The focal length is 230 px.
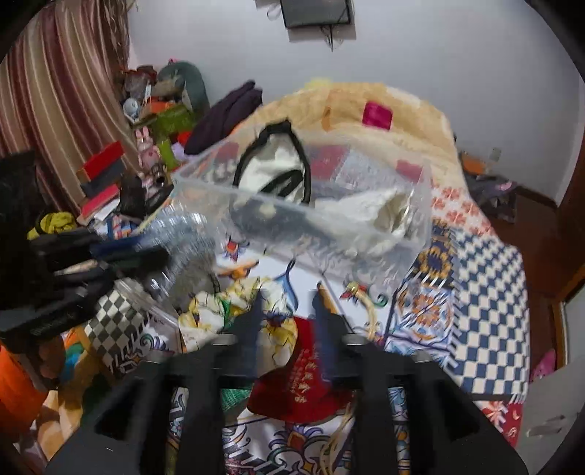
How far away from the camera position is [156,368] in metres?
0.063

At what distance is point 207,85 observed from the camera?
4.613 ft

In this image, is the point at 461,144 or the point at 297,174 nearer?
the point at 297,174

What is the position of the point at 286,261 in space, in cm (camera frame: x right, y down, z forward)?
(0.1, 1.9, 22.8)

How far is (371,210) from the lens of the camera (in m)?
0.193

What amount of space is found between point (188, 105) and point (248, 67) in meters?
0.542

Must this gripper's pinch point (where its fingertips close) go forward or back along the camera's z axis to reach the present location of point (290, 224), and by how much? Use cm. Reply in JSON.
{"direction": "forward", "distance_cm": 5.6}

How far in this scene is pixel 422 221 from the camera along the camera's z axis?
15.5 centimetres

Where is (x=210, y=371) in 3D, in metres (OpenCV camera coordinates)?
(-0.027, 0.046, 0.068)

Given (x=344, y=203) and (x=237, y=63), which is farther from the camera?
(x=237, y=63)

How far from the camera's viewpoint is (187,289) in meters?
0.156

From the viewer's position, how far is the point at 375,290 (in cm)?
19.2

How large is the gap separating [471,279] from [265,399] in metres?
0.234

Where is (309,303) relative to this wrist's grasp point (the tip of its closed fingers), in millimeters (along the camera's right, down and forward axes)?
(20, 17, 64)

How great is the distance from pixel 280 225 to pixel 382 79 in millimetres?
1414

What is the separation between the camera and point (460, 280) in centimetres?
18.6

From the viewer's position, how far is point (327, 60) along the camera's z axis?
3.433ft

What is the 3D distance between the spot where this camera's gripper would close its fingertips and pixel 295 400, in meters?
0.061

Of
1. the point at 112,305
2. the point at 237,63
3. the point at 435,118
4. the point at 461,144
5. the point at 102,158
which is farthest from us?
the point at 237,63

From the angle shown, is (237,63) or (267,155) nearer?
(267,155)

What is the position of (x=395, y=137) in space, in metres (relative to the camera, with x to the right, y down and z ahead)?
(0.293, -0.280, 0.503)

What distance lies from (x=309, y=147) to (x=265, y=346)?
430 mm

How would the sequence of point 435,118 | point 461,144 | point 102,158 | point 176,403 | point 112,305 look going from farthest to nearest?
point 461,144 > point 102,158 > point 435,118 > point 112,305 > point 176,403

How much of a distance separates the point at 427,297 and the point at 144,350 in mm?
275

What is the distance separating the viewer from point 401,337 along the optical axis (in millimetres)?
159

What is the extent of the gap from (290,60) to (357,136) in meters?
1.119

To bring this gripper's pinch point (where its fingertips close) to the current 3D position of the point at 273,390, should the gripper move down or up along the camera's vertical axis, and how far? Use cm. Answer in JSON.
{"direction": "down", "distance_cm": 5.4}
